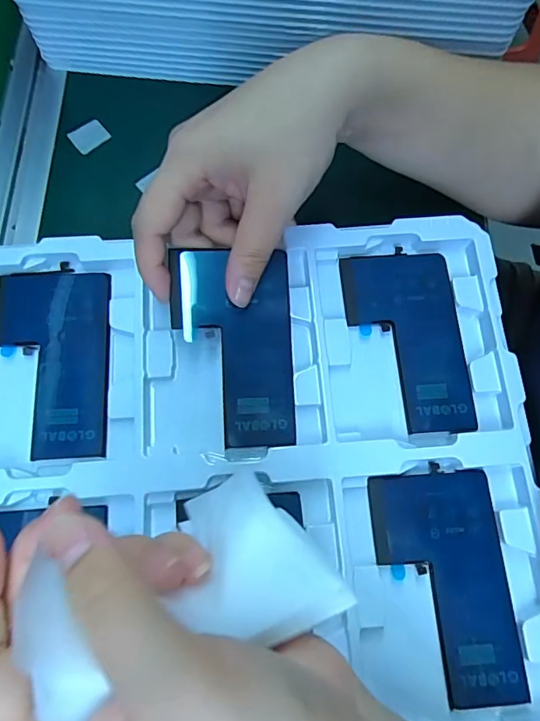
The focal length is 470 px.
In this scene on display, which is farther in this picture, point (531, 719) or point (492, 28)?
point (492, 28)

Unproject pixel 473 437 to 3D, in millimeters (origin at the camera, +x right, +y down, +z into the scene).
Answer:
(110, 41, 253)

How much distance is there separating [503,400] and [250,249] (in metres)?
0.165

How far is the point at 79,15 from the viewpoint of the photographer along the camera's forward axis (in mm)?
306

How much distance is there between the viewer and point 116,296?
0.912ft

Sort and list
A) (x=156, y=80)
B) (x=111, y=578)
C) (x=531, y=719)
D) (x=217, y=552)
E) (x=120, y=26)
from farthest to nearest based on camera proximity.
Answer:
(x=156, y=80) > (x=120, y=26) > (x=531, y=719) > (x=217, y=552) > (x=111, y=578)

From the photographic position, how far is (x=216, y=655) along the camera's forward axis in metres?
0.121

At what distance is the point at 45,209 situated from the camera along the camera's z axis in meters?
0.321

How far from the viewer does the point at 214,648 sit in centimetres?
12.3

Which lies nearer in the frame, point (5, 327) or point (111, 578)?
point (111, 578)

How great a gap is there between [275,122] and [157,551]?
185 mm

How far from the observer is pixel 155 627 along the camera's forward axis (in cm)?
12.1

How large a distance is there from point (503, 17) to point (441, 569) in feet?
1.055

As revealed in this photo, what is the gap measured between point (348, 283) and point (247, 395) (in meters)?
0.094

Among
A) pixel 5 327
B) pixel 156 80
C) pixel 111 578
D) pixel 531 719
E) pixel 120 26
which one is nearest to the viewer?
pixel 111 578

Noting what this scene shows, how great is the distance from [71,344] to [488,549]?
0.830 feet

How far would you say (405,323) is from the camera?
0.278 metres

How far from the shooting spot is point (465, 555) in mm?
241

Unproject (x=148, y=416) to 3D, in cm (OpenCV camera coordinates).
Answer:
(-6.7, 3.1, 25.9)

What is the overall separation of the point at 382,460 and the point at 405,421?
0.096ft

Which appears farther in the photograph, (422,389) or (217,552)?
(422,389)

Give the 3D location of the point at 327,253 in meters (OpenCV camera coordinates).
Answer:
(0.035, -0.066, 0.287)

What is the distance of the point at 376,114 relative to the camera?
0.233 m
